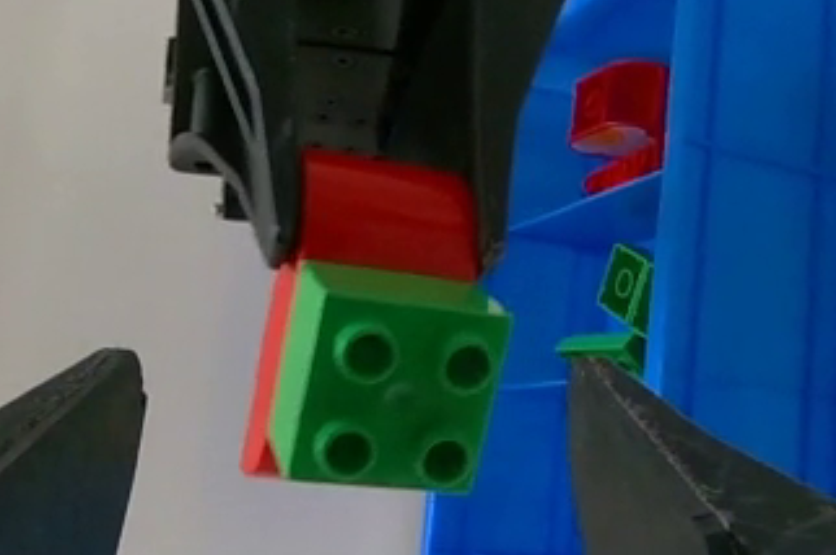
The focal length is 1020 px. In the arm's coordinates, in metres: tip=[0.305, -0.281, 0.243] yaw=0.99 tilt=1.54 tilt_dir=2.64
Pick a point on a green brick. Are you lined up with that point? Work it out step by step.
Green brick: at (390, 369)
Where the gripper would land if it went straight down: right of the image
Gap right in the image ≈ -0.003 m
Gap up in the image ≈ 0.005 m
Image right, in the arm's axes = (cos(yaw), sin(yaw)) = (cos(0.99), sin(0.99)) = (0.549, 0.836)
Image up, in the arm's axes = (-sin(yaw), cos(yaw)) = (-0.836, 0.549)
Move = gap right × image right + gap up × image up = -0.003 × (0.549, 0.836) + 0.005 × (-0.836, 0.549) = (-0.006, 0.000) m
Goal = tip + move = (0.305, -0.281) + (-0.006, 0.000) = (0.299, -0.281) m
Length of the move = √((-0.006)² + 0.000²) = 0.006 m
Lined up (within 0.02 m)? 0.006 < 0.02, so yes
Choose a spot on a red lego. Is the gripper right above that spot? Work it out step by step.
Red lego: at (621, 99)
Where the gripper would land if it went straight down: right of the image
Gap right in the image ≈ -0.166 m
Gap up in the image ≈ 0.264 m
Image right, in the arm's axes = (cos(yaw), sin(yaw)) = (cos(0.99), sin(0.99)) = (0.549, 0.836)
Image up, in the arm's axes = (-sin(yaw), cos(yaw)) = (-0.836, 0.549)
Move = gap right × image right + gap up × image up = -0.166 × (0.549, 0.836) + 0.264 × (-0.836, 0.549) = (-0.312, 0.006) m
Goal = tip + move = (0.305, -0.281) + (-0.312, 0.006) = (-0.007, -0.275) m
Length of the move = √((-0.312)² + 0.006²) = 0.312 m
Lined up (within 0.02 m)? 0.312 ≥ 0.02, so no
